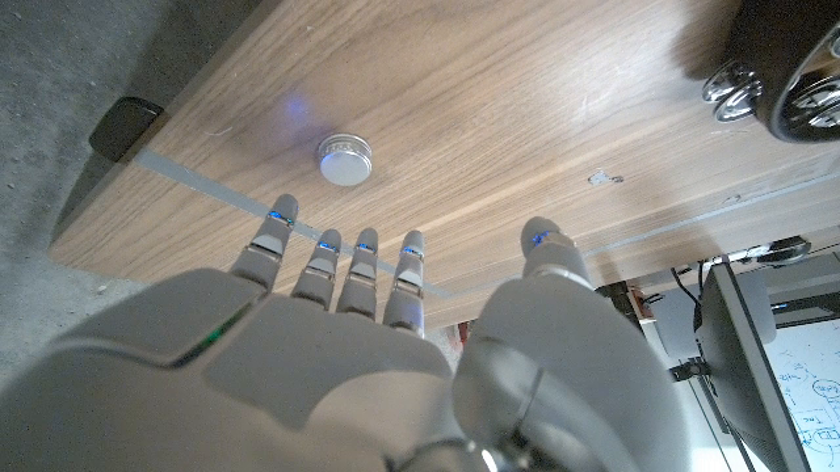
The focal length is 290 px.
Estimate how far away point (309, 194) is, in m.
0.246
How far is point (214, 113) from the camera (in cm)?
17.4
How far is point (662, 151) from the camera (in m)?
0.257
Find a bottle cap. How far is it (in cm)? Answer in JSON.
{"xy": [344, 163], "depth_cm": 20.2}
